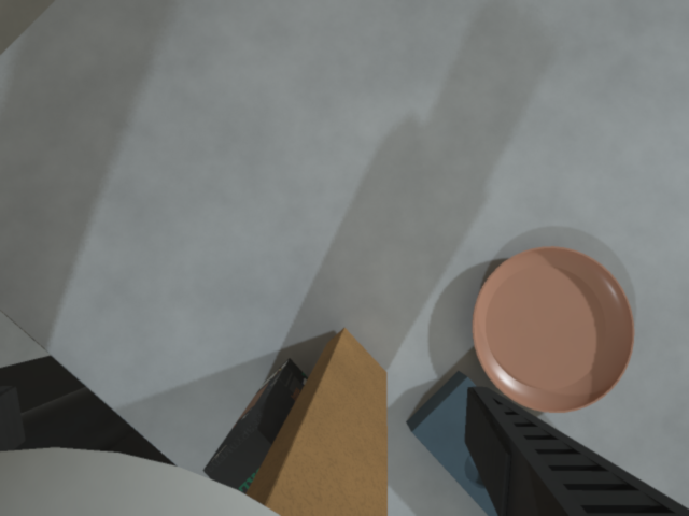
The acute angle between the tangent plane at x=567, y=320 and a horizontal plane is 0 deg.
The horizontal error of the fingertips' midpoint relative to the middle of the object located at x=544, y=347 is 21.6 centimeters.
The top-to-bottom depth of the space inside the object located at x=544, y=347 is 1.3 centimeters.
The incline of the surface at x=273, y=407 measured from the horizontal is 90 deg.
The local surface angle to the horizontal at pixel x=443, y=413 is 0 deg.
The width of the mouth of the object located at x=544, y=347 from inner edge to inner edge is 14.1 centimeters.
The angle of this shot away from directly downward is 5 deg.
